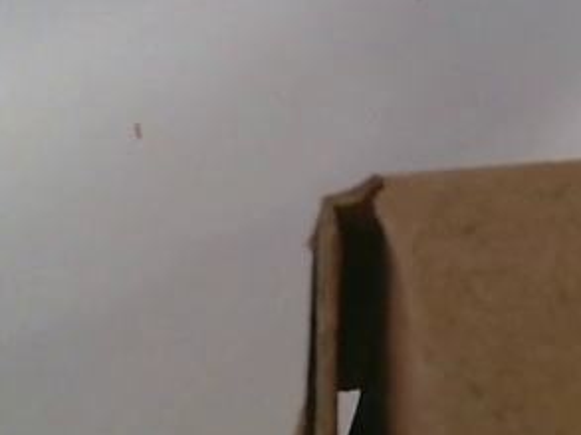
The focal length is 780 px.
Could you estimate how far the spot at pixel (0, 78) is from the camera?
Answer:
roughly 20.6 centimeters
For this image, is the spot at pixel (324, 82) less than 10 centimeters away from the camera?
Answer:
no
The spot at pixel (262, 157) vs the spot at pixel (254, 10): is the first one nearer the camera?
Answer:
yes
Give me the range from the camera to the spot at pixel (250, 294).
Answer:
roughly 16.9 centimeters
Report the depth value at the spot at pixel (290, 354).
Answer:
roughly 16.0 centimeters
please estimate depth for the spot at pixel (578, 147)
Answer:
roughly 20.7 centimeters
